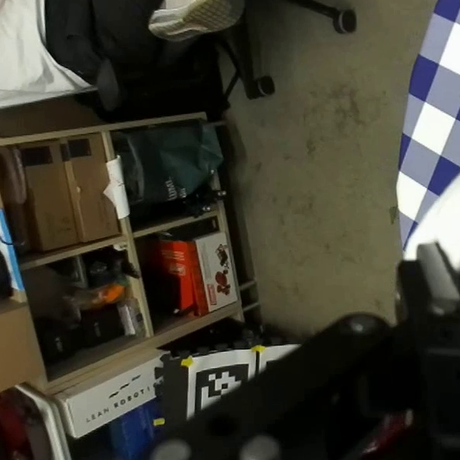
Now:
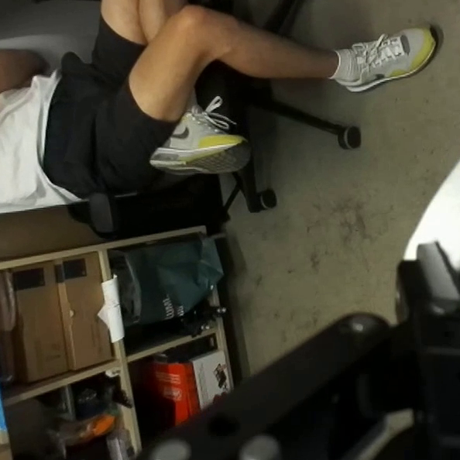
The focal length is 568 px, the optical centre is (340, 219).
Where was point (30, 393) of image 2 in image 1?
[44, 260]
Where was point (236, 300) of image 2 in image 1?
[237, 186]
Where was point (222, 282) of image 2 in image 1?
[223, 167]
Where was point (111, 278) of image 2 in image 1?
[115, 158]
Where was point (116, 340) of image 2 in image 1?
[122, 217]
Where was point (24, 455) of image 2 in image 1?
[43, 318]
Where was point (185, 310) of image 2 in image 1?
[187, 192]
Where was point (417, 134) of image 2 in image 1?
[411, 17]
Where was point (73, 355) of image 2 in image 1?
[83, 228]
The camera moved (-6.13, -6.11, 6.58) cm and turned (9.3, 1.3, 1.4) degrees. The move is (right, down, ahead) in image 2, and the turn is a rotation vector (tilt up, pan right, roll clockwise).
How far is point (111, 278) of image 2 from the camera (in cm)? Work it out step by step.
In image 1: (115, 158)
Lens distortion: small
Corrected for the turn = (115, 158) rotated by (-9.3, -1.3, -1.4) degrees = (100, 256)
Disparity in y = 256 - 278 = -22 px
Pixels from centre = 256 - 219 = 37 px
Depth = (focal length · move down - pixels from centre · move ahead) / disparity = (568 · (-6.11) - 37 · 6.58) / (-22) = (-3470.48 - 243.46) / (-22) = -3713.94 / (-22) = 168.8 cm
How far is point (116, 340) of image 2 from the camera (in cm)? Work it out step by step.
In image 1: (122, 217)
Lens distortion: small
Corrected for the turn = (122, 217) rotated by (-9.3, -1.3, -1.4) degrees = (105, 316)
Disparity in y = 316 - 340 = -24 px
Pixels from centre = 316 - 219 = 97 px
Depth = (focal length · move down - pixels from centre · move ahead) / disparity = (568 · (-6.11) - 97 · 6.58) / (-24) = (-3470.48 - 638.26) / (-24) = -4108.74 / (-24) = 171.2 cm
